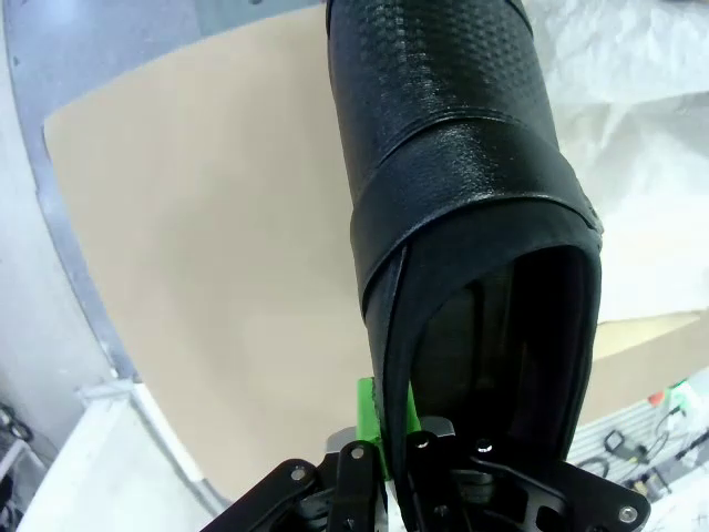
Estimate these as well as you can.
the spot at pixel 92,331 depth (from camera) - 53.3 inches
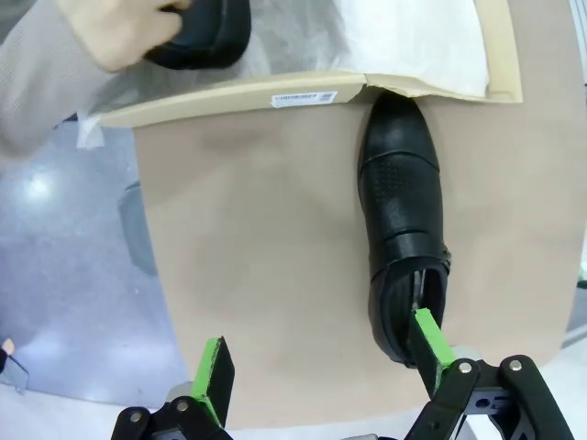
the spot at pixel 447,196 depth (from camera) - 13.8 inches
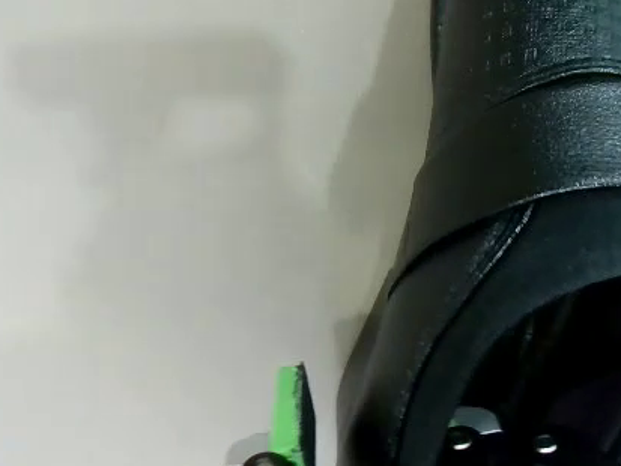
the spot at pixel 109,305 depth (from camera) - 6.6 inches
